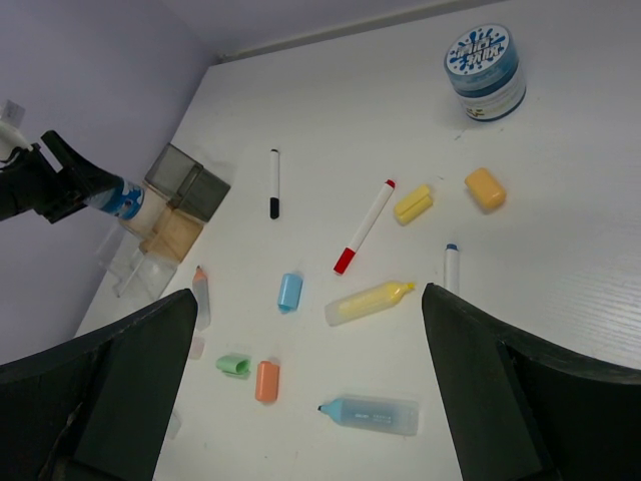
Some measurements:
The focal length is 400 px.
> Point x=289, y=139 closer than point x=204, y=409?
No
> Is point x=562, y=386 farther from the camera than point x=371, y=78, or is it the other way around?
point x=371, y=78
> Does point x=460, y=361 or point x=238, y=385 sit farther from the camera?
point x=238, y=385
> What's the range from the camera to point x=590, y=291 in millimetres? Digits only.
307
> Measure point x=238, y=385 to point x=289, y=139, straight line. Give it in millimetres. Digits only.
358
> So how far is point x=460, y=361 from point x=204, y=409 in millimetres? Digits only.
466
